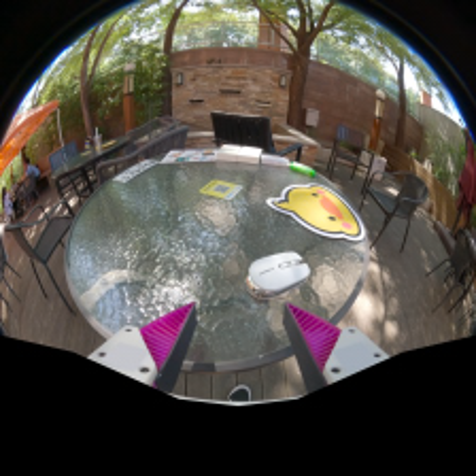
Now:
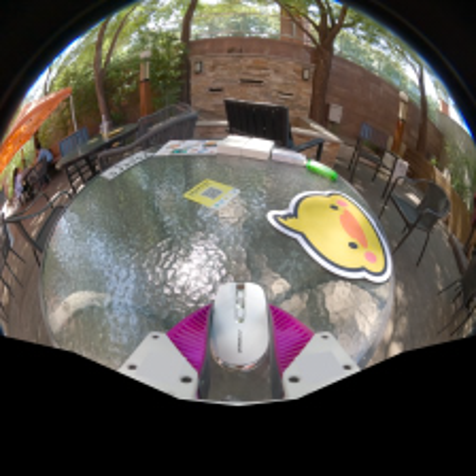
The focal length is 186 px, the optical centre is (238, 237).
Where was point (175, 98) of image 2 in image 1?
[157, 111]
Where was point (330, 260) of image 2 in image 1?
[316, 226]
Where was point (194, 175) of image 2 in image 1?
[199, 177]
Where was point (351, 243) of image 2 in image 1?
[330, 217]
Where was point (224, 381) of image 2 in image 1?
[261, 305]
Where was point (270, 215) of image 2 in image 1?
[269, 201]
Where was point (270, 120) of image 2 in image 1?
[254, 129]
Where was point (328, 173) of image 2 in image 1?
[308, 171]
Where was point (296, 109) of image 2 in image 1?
[274, 116]
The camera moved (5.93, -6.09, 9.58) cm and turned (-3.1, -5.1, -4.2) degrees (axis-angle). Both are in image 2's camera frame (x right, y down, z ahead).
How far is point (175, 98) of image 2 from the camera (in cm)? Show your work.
Same point in image 1: (157, 111)
Lens distortion: too large to triangulate
Estimated depth: about 274.3 cm
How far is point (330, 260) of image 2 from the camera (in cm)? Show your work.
Same point in image 1: (316, 226)
Lens distortion: too large to triangulate
Estimated depth: about 25.3 cm
